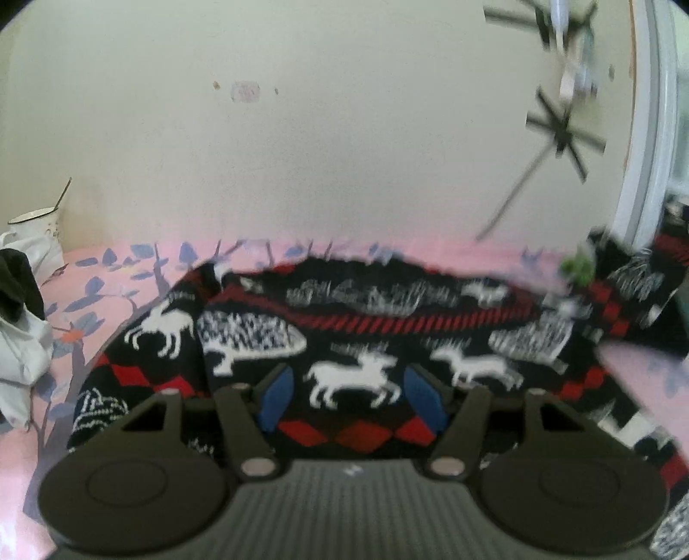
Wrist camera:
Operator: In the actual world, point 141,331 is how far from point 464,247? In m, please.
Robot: 0.461 metres
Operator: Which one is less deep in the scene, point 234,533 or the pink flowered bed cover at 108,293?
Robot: point 234,533
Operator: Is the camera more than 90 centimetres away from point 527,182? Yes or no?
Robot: no
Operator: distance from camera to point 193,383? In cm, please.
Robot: 16.6 centimetres
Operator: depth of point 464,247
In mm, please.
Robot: 495 millimetres
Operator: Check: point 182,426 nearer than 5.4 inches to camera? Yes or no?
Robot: yes
